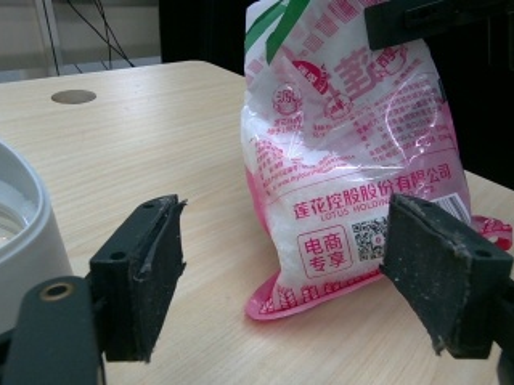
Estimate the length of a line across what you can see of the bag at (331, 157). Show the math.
Real size ≈ 12.6 cm
Edge pixels: (245, 160), (458, 154)
Size in pixels = √((458 - 245)² + (160 - 154)²) = 213 px
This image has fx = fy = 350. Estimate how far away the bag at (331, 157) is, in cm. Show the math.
Depth = focal length · real size / size in pixels = 350 · 12.6 / 213 = 20.7 cm
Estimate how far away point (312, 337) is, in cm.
18.3
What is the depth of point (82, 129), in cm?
34.8
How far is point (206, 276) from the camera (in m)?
0.209
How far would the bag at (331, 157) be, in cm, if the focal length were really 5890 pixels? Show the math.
Depth = focal length · real size / size in pixels = 5890 · 12.6 / 213 = 348.4 cm
